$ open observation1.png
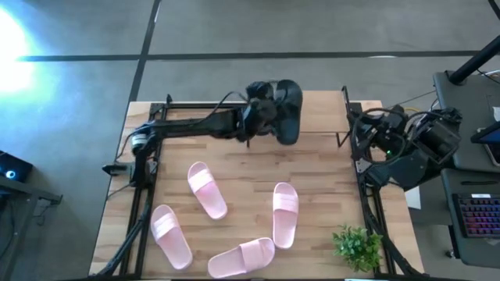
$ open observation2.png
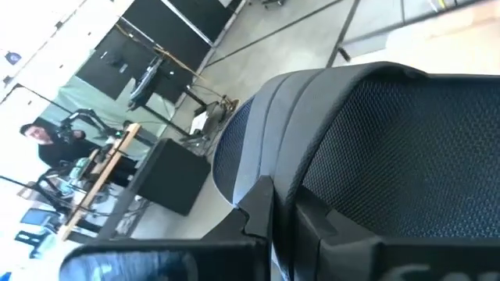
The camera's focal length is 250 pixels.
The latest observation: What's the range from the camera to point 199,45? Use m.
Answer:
About 5.14 meters.
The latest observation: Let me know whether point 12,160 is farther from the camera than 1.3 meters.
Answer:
Yep.
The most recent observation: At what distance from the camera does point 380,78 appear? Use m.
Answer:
About 0.13 meters.
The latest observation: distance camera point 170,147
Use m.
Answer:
About 2.56 meters.
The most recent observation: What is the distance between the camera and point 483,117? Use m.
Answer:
About 0.13 meters.
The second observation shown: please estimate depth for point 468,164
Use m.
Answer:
About 0.13 meters.
